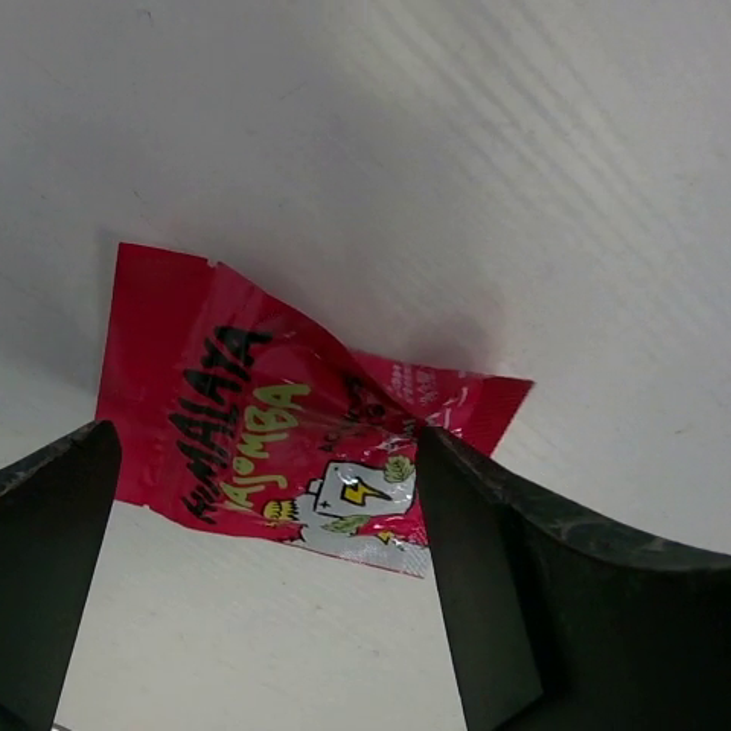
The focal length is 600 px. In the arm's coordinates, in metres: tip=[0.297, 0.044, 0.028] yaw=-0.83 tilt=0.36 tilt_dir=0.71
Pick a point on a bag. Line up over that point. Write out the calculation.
Bag: pixel (261, 430)
Where the gripper would land: (264, 429)
Error right in the image ≈ -0.001 m
Error up in the image ≈ -0.001 m
Image right, in the arm's axes = (cos(yaw), sin(yaw)) = (cos(-0.83), sin(-0.83)) = (0.675, -0.738)
Image up, in the arm's axes = (-sin(yaw), cos(yaw)) = (0.738, 0.675)
Move = error right * image right + error up * image up = -0.001 * (0.675, -0.738) + (-0.001) * (0.738, 0.675) = (-0.001, 0.000) m
Goal = tip + move = (0.297, 0.044) + (-0.001, 0.000) = (0.296, 0.044) m
Length of the move = sqrt((-0.001)^2 + 0.000^2) = 0.001 m
Already lined up (within 0.02 m)? 0.001 < 0.02, so yes
